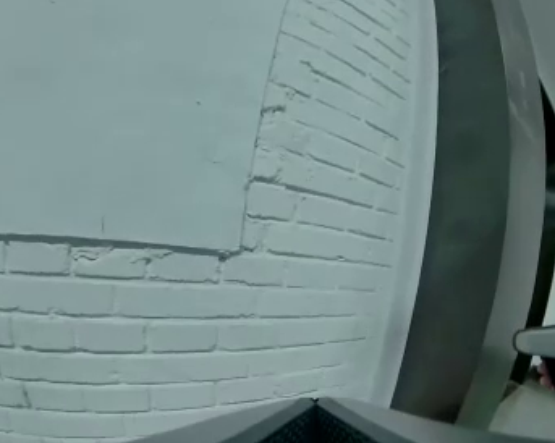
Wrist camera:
Q: Find the depth of the point at <528, 249>. [m] Roughly is fine. Use a full sentence.
A: From where the picture was taken, the point at <528, 249> is about 0.42 m away.
Q: camera to the point at <303, 130> distance pls
[m] Roughly is fine. Use a full sentence.
A: Seen from the camera, the point at <303, 130> lies at a depth of 0.46 m.
Q: camera to the point at <222, 438> distance pls
[m] Roughly is fine. Use a full sentence.
A: Seen from the camera, the point at <222, 438> lies at a depth of 0.06 m.
Q: Which is at a greater distance from the camera, the point at <394, 380> or the point at <274, 147>? Use a full sentence.
A: Of the point at <394, 380> and the point at <274, 147>, the one with the larger depth is the point at <394, 380>.
Q: is the camera less than 0.7 m away from the point at <177, 325>
Write 1 for yes and 0 for no.
A: 1
